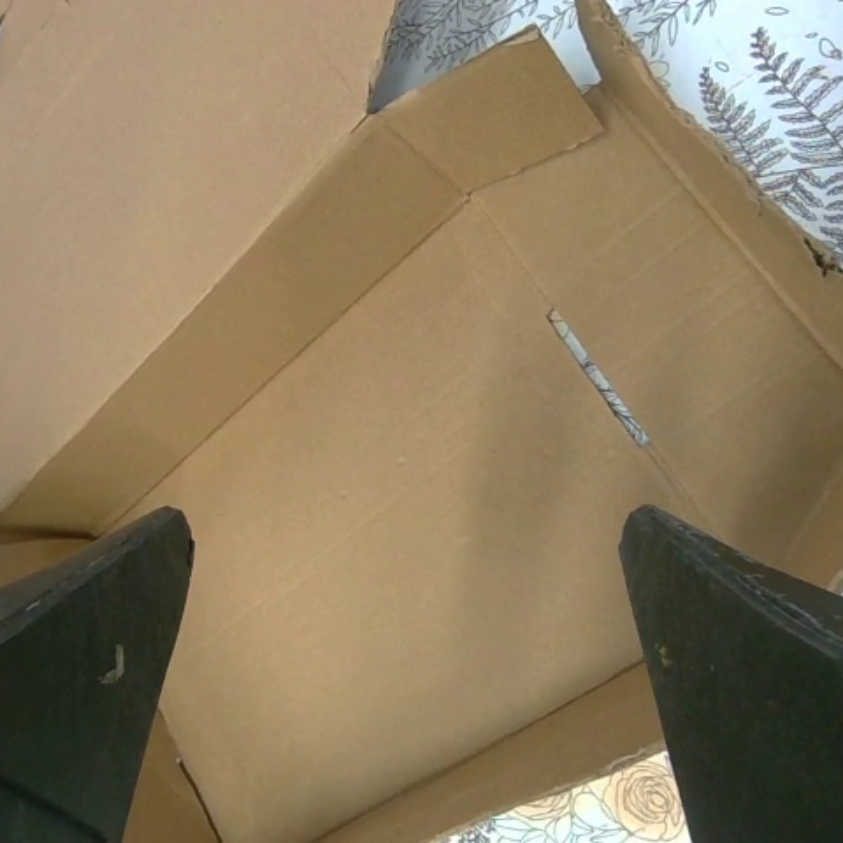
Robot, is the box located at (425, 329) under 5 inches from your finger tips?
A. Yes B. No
B.
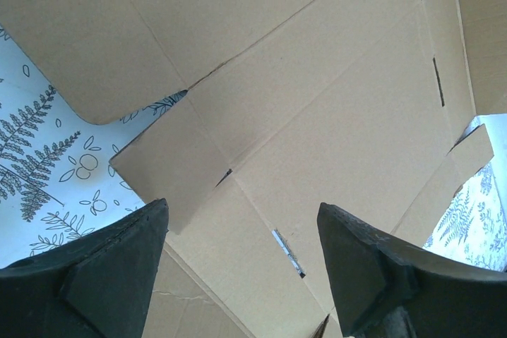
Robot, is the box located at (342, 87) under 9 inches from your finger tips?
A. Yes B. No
A.
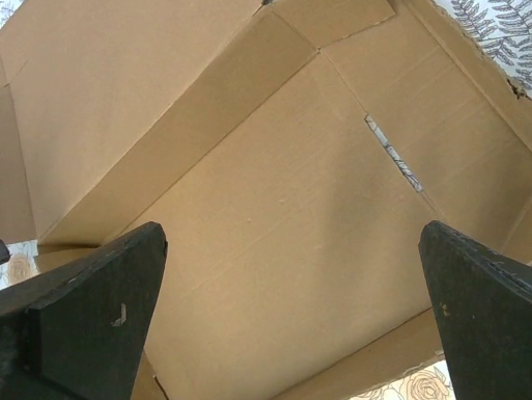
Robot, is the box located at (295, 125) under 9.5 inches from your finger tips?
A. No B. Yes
B.
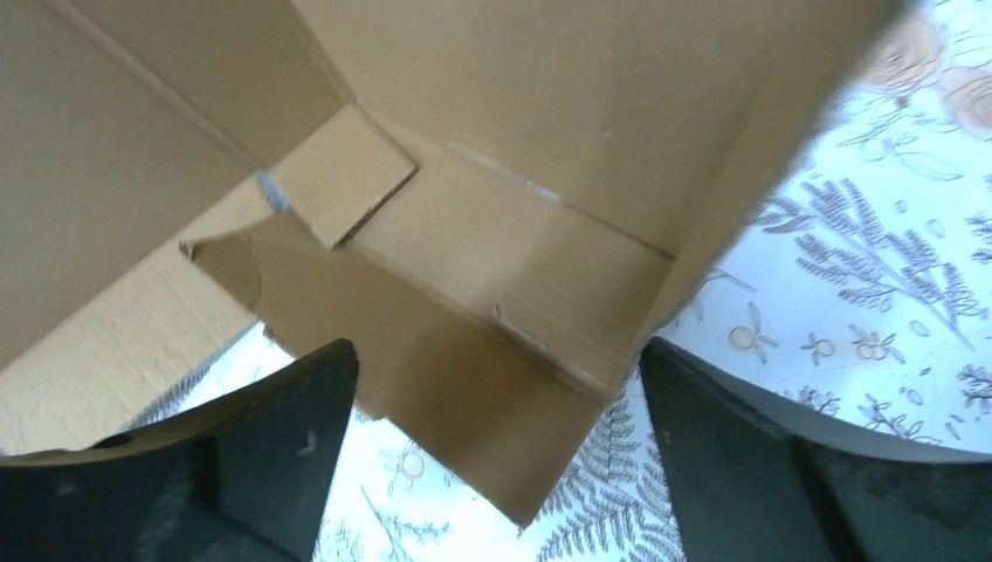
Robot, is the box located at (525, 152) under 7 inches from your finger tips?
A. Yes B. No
A.
